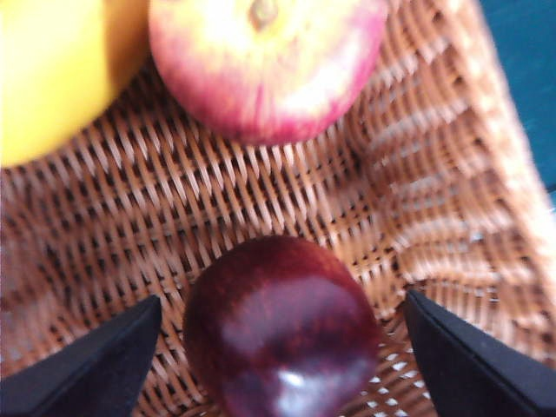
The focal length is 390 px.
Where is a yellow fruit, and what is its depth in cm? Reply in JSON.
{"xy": [52, 75], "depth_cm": 10.6}
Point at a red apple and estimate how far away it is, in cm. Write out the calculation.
Pixel: (266, 65)
Edge pixels: (159, 72), (372, 72)
Size in the image = 372 - 159 = 213 px
Real size ≈ 5.9 cm
Distance = focal length × real size / size in the image = 390 × 5.9 / 213 = 10.8 cm
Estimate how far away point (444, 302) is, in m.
0.158
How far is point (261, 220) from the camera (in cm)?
16.5
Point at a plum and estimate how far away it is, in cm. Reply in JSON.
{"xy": [282, 327], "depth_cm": 10.6}
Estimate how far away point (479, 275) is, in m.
0.142
